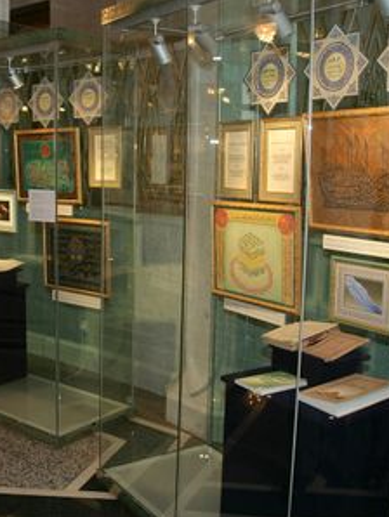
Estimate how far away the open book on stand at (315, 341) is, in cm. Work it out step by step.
Opposite edges: (262, 336), (368, 342)
Physical size ≈ 37.3 cm
Apparent size = √((368 − 262)² + (342 − 336)²) = 106 px
Focal length ≈ 630 px
Distance = focal length × physical size ÷ apparent size = 630 × 37.3 ÷ 106 = 221.7 cm
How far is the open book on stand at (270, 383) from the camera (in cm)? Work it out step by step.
Opposite edges: (234, 380), (306, 385)
Physical size ≈ 25.8 cm
Apparent size = √((306 − 234)² + (385 − 380)²) = 72 px
Distance = focal length × physical size ÷ apparent size = 630 × 25.8 ÷ 72 = 225.8 cm
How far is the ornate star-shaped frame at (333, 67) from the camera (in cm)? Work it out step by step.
Opposite edges: (357, 32), (331, 109)
Physical size ≈ 28.3 cm
Apparent size = √((357 − 331)² + (109 − 32)²) = 81 px
Distance = focal length × physical size ÷ apparent size = 630 × 28.3 ÷ 81 = 220.1 cm
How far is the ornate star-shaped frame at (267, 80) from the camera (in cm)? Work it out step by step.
Opposite edges: (268, 46), (268, 114)
Physical size ≈ 27.1 cm
Apparent size = 114 − 46 = 68 px
Distance = focal length × physical size ÷ apparent size = 630 × 27.1 ÷ 68 = 251.1 cm
